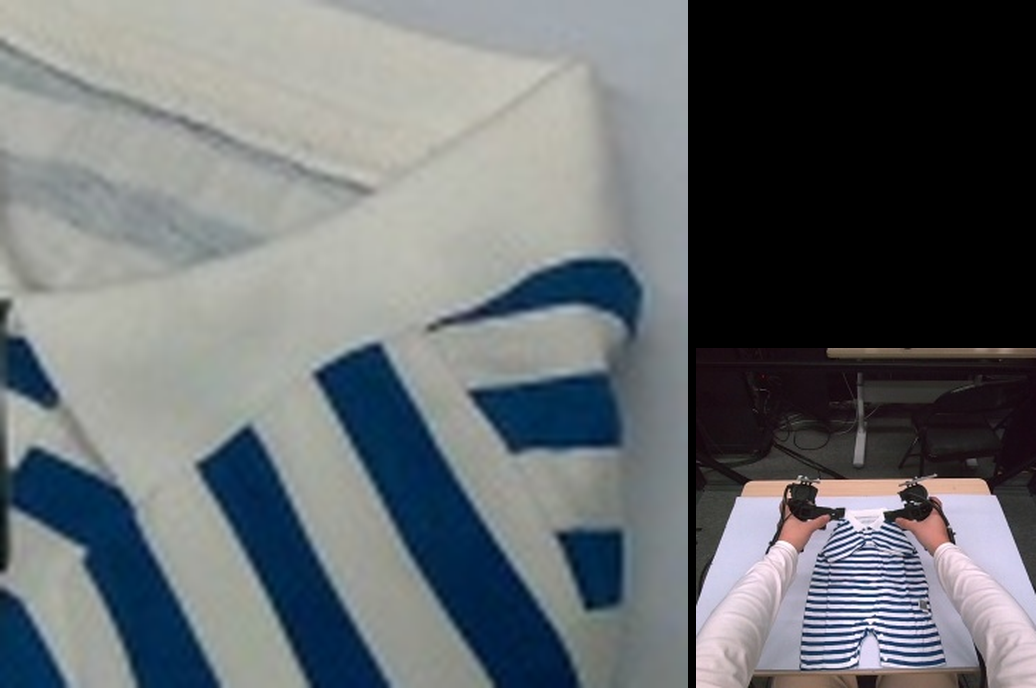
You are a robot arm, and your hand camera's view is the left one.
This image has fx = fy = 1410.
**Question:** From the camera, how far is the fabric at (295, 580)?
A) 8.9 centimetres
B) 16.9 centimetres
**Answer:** B

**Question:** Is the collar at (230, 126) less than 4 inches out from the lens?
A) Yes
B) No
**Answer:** B

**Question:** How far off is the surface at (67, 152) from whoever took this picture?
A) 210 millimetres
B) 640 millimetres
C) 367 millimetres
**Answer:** A

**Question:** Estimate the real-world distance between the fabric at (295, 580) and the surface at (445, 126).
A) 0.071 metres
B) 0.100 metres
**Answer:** A

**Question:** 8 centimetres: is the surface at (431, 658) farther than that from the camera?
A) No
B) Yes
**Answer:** B

